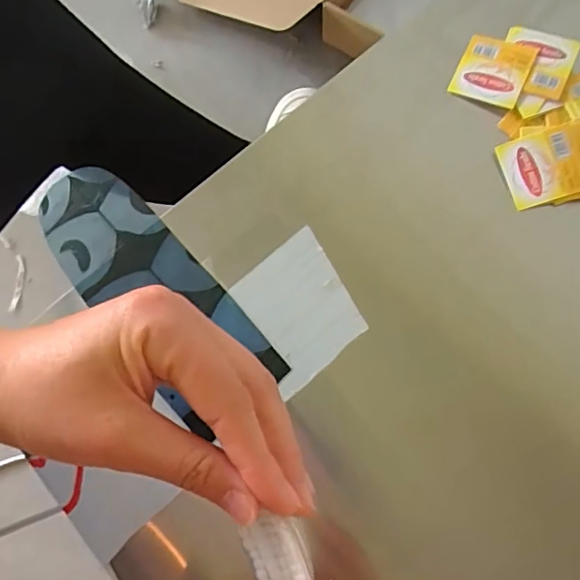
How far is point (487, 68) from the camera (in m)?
0.32
